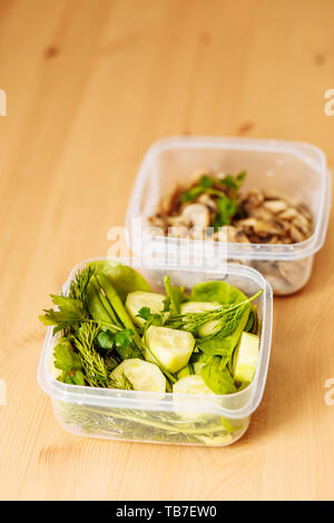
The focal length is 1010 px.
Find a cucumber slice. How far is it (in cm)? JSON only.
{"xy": [140, 375], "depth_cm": 62.9}
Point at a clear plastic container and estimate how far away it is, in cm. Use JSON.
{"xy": [167, 405], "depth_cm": 60.8}
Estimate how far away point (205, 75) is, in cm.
95.5
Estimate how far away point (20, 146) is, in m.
0.89
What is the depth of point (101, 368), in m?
0.63
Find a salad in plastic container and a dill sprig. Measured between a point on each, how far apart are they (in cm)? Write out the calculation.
Salad in plastic container: pixel (158, 353), depth ≈ 63.6 cm
Dill sprig: pixel (212, 315), depth ≈ 65.2 cm
Difference across the image ≈ 4.1 cm
Depth difference = 65.2 - 63.6 = 1.6 cm
Distance = sqrt(difference across the image^2 + depth difference^2) = sqrt(4.1^2 + 1.6^2) = 4.4 cm
